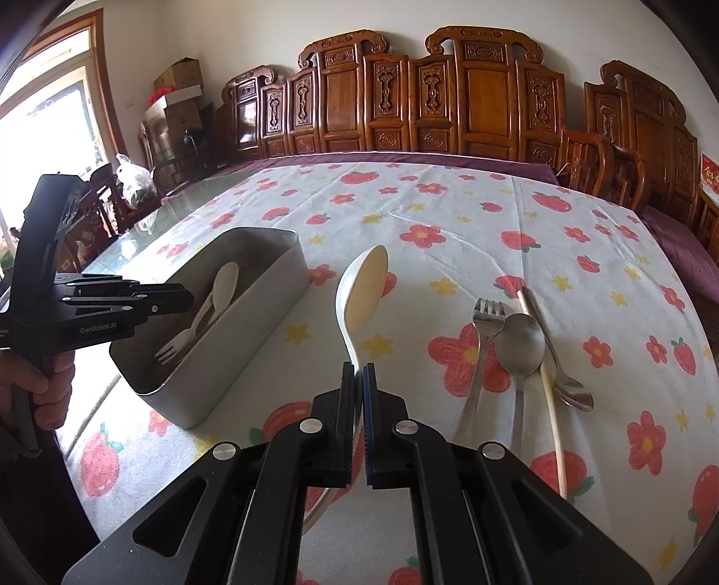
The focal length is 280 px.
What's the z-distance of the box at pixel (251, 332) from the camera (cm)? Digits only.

21.7

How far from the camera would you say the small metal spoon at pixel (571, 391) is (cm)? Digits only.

14.8

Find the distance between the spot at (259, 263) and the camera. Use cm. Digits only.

31.9

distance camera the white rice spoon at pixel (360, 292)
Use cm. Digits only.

15.3

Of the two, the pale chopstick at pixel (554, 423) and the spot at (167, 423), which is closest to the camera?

pale chopstick at pixel (554, 423)

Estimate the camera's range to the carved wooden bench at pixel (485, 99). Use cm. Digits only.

82.8

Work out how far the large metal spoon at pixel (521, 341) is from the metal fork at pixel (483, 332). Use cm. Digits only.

3.2

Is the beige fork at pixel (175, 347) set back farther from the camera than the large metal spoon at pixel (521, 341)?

yes

